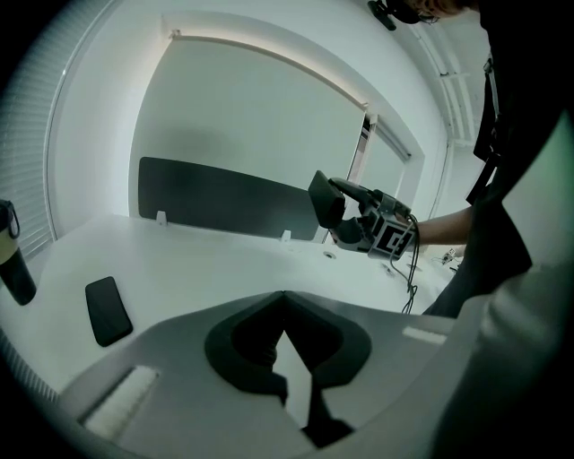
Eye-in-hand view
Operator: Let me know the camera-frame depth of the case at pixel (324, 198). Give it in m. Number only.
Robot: 0.254
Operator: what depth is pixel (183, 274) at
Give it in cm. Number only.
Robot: 27.2
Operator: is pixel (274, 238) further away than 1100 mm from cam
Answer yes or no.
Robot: no
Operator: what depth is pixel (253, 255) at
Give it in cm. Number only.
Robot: 45.7
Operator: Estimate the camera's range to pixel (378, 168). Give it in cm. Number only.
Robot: 95.9
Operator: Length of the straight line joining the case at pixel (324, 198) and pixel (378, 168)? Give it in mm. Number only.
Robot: 1086
